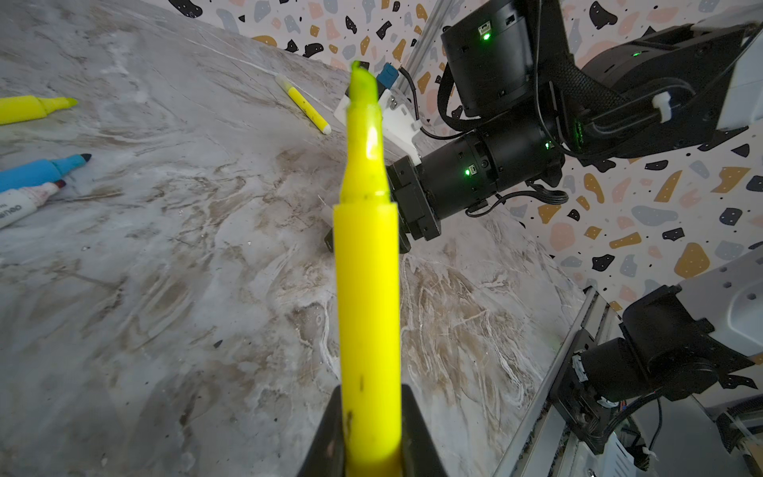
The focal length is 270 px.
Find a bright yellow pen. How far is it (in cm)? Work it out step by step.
Position in the image: (368, 289)
Endpoints: (335, 270), (398, 269)
Span in the image = √((398 − 335)² + (270 − 269)²) = 63 px
Actual span ≈ 1.4 cm
Distance from the camera = focal length × actual span ÷ span in the image = 270 × 1.4 ÷ 63 = 6.0 cm
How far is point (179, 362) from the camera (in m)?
0.17
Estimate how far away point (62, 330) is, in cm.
15.3
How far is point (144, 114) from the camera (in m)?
0.27
